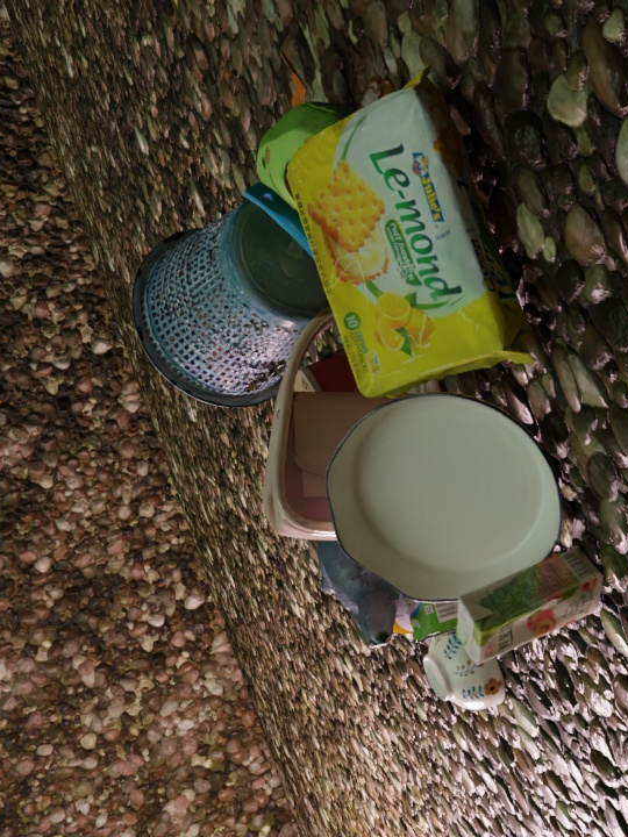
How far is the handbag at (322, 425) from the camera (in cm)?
103.9
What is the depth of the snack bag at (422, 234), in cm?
87.5
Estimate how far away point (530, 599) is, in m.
0.877
